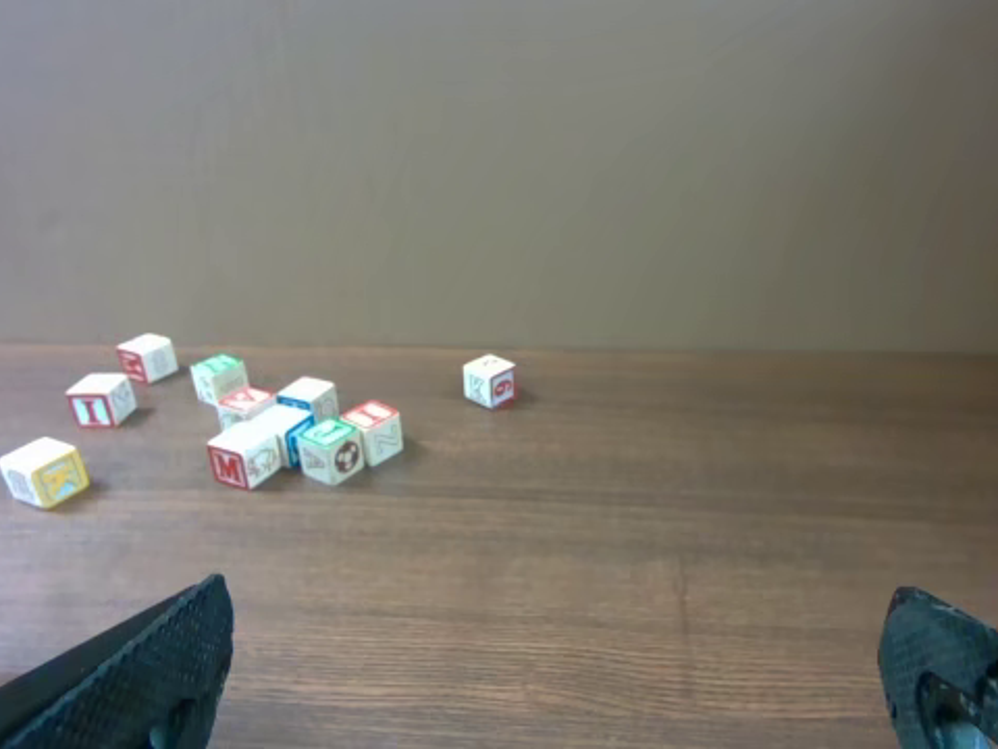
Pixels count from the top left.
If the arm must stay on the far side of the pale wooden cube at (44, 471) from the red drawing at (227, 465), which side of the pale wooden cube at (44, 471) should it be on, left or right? Left
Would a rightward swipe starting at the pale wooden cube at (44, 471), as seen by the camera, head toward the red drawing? Yes
